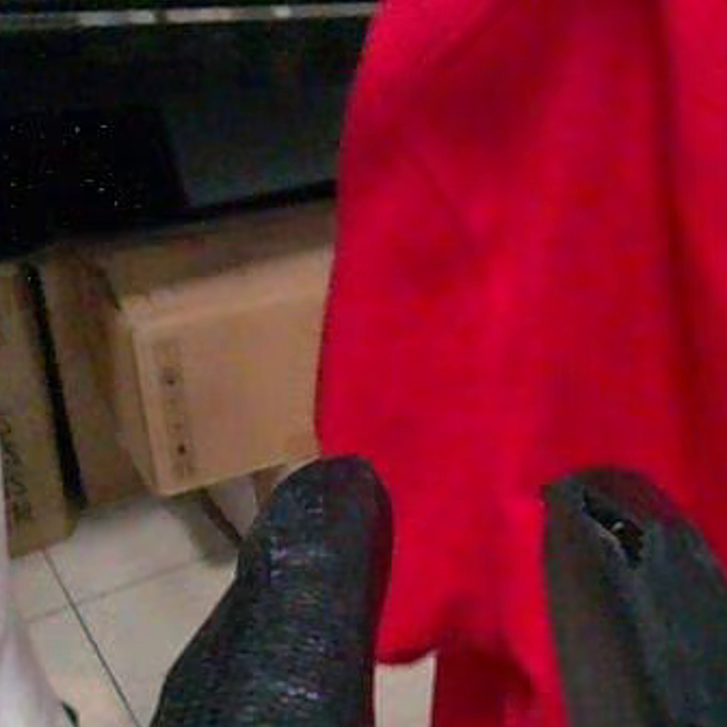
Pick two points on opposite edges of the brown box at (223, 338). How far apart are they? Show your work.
True size ≈ 27.0 cm
Edges: (202, 229), (250, 471)
Size in pixels = √((250 − 202)² + (471 − 229)²) = 247 px
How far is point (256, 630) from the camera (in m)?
0.067
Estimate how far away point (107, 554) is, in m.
1.130
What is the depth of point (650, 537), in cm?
7.7
